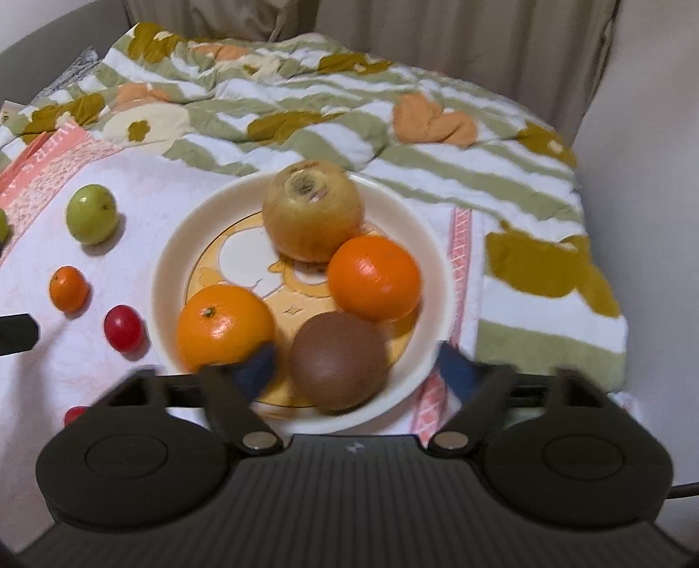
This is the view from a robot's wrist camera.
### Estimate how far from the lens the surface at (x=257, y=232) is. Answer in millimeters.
248 millimeters.

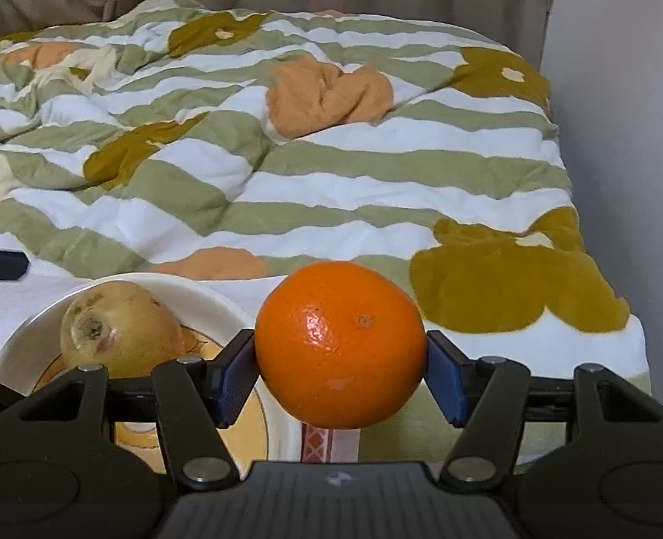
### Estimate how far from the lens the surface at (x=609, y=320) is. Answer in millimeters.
361 millimeters.

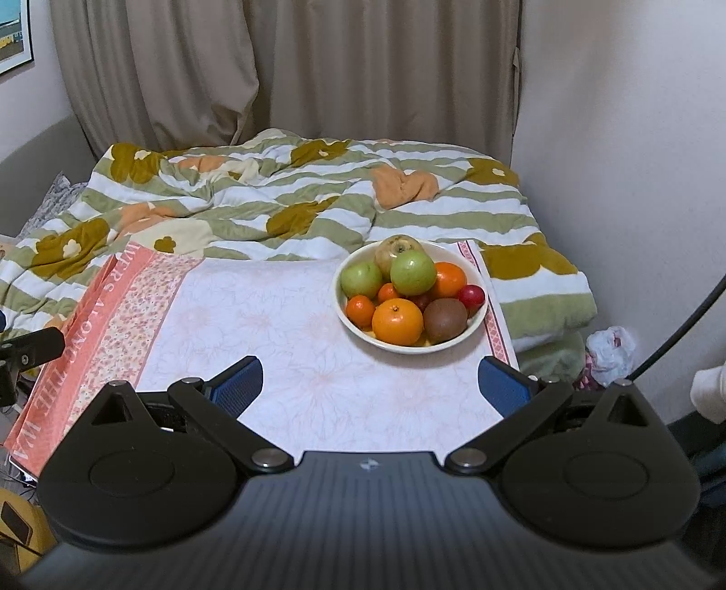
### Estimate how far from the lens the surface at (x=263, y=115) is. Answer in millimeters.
1344 millimeters.

